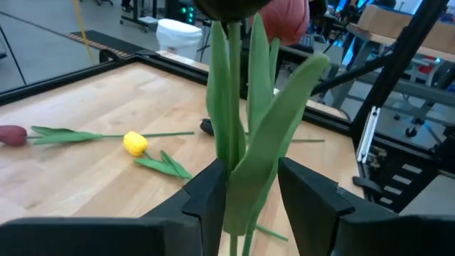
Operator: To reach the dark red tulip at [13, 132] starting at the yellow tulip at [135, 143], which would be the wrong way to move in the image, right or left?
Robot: right
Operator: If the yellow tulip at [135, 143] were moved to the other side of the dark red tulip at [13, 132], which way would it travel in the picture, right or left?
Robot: left
